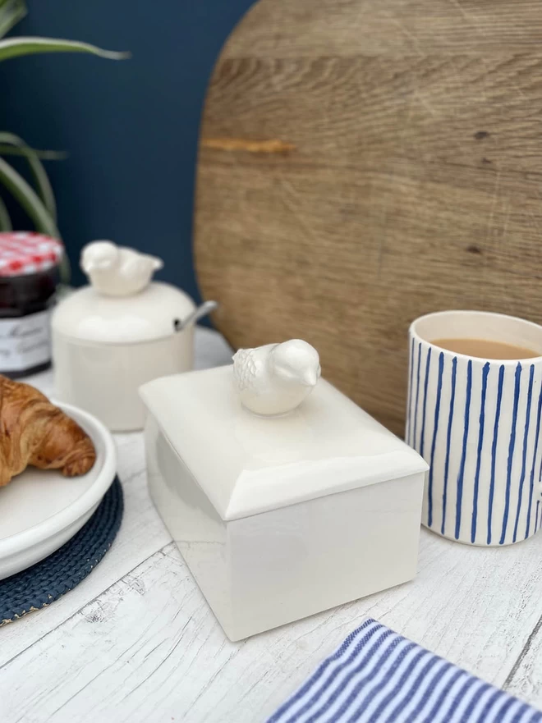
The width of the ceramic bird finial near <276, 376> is 37mm.
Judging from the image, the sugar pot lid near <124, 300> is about 102mm long.
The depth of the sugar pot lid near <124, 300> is 722mm.
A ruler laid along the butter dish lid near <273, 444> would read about 146mm.
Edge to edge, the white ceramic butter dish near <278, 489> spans 120mm.
